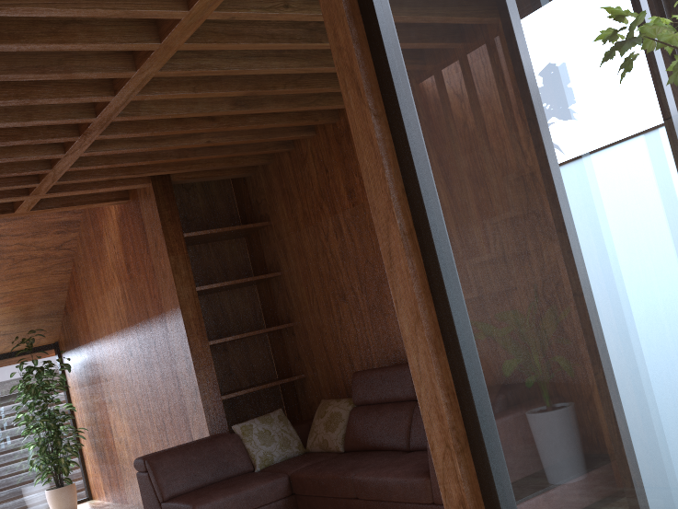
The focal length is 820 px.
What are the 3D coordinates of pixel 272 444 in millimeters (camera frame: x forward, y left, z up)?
(5083, 417, -1193)

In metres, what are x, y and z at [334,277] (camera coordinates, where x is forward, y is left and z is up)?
(5.39, 0.03, -0.15)

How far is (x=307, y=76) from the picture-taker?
432 cm

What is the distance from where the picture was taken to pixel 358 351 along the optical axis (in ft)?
17.4

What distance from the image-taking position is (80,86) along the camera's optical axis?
3.60 m

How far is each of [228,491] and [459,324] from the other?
2692 millimetres

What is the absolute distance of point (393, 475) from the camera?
3.87 metres

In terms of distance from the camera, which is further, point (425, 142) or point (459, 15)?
point (425, 142)

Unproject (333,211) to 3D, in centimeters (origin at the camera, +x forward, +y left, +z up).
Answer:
(529, 4, 28)

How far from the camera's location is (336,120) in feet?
16.7

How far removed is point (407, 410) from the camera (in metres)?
4.48

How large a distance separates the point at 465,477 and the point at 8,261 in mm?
5483

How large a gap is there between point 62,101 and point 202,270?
2.58 meters

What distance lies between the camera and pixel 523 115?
1.94m

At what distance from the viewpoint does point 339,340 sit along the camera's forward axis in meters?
5.44

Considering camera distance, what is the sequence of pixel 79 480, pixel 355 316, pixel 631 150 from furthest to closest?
1. pixel 79 480
2. pixel 355 316
3. pixel 631 150

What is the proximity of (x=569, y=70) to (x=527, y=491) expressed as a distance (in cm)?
104

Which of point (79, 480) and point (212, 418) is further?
point (79, 480)

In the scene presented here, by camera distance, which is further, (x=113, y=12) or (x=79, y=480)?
(x=79, y=480)

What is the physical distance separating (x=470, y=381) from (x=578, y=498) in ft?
1.29

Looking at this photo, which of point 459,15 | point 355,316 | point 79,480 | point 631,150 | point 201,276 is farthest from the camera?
point 79,480

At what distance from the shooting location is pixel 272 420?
5229mm

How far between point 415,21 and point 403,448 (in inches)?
110
